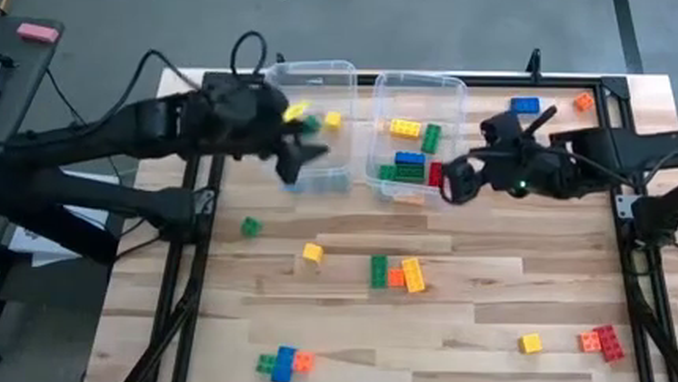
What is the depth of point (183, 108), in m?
0.668
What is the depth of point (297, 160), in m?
0.709
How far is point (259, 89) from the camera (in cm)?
74.0
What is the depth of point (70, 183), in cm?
78.0
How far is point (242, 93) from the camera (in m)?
0.660
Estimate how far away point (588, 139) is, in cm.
62.4
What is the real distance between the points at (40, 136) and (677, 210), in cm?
96.4
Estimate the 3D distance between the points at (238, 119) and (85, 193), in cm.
34.4
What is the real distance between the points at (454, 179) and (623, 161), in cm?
21.4
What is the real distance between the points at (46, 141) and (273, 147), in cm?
29.3
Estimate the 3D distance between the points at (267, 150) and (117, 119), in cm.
20.0
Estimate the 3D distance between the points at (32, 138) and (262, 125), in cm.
29.8
